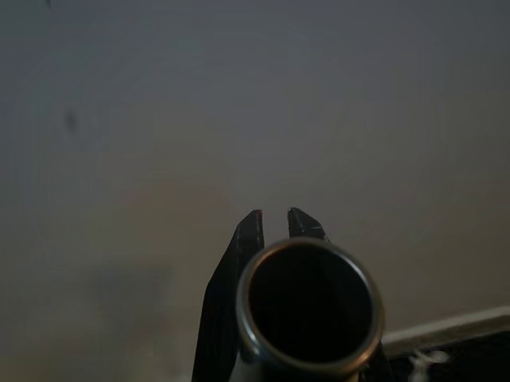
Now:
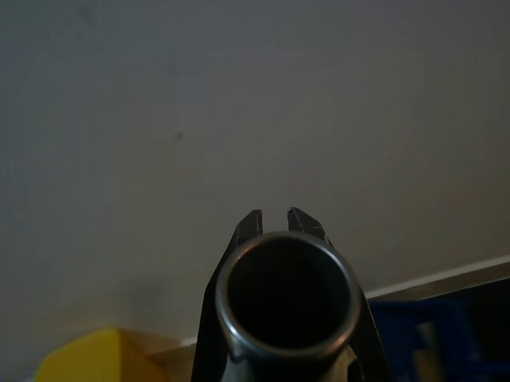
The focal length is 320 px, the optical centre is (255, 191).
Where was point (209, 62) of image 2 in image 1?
[142, 54]
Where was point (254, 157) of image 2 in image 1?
[220, 204]
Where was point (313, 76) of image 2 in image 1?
[309, 83]
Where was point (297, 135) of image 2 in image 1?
[284, 172]
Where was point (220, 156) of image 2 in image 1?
[168, 202]
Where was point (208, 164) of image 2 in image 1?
[150, 214]
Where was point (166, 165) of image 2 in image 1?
[85, 215]
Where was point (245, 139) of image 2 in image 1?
[205, 178]
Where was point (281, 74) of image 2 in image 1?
[260, 79]
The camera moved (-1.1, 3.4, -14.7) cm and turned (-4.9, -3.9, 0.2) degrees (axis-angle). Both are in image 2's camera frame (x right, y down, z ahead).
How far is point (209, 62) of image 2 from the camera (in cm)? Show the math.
Match in image 1: (142, 54)
Lens distortion: small
With the camera's turn undone = (142, 54) rotated by (4.9, 3.9, -0.2) degrees = (161, 24)
Disparity in x = 161 − 209 = -48 px
Pixels from centre = 161 − 255 = -94 px
Depth = (focal length × move right − pixels from centre × move ahead) ÷ disparity = (320 × (-1.1) − (-94) × (-14.7)) ÷ (-48) = (-352 − 1381.8) ÷ (-48) = -1733.8 ÷ (-48) = 36.1 cm
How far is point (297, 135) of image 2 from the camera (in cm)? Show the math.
Match in image 1: (284, 172)
Lens distortion: small
With the camera's turn undone = (284, 172) rotated by (4.9, 3.9, -0.2) degrees = (306, 144)
Disparity in x = 306 − 297 = 9 px, too small to triangulate
Depth by eye ≈ 44.1 cm
